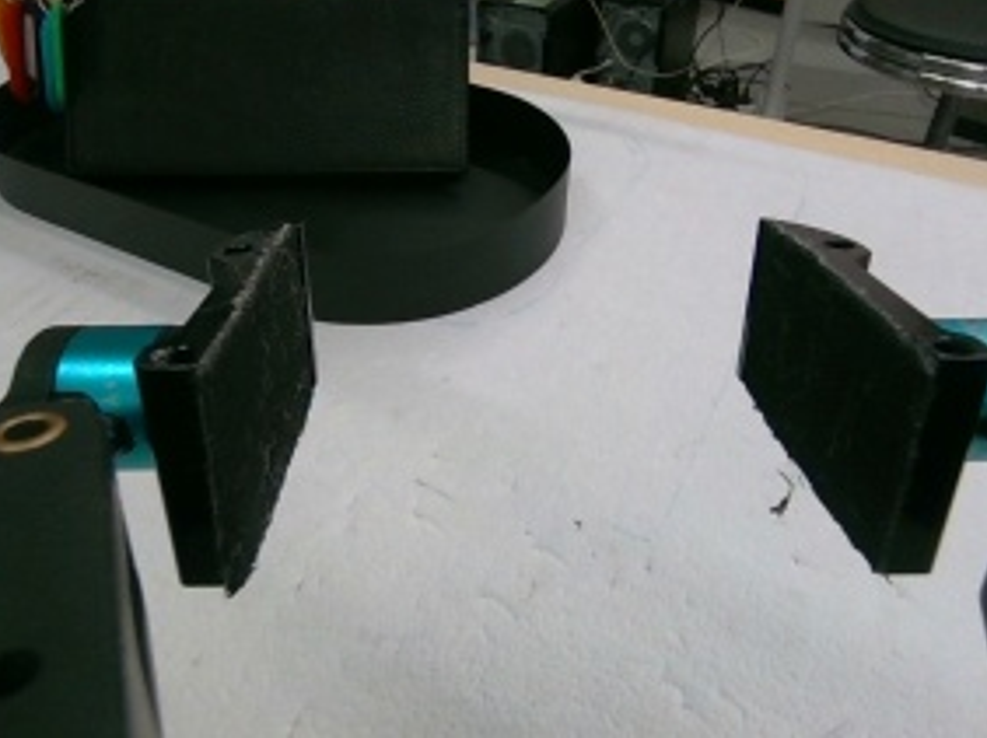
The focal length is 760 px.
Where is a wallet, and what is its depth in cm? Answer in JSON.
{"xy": [253, 71], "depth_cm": 34.0}
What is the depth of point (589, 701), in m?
0.17
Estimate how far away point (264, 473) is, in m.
0.09
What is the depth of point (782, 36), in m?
1.62
